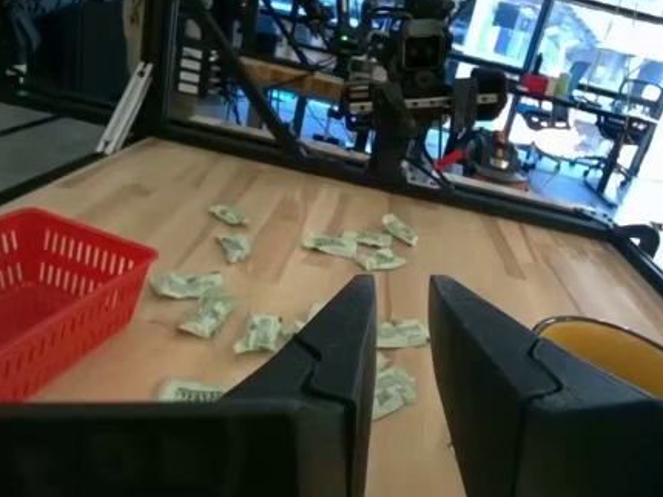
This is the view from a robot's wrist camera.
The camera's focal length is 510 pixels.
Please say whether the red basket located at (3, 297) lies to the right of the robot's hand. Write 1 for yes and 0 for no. 0
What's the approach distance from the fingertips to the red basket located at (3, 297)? The red basket located at (3, 297) is 209 mm ahead.
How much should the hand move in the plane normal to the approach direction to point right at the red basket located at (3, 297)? The sideways and vertical offset from the gripper's axis to the red basket located at (3, 297) is 263 mm to the left and 119 mm down.
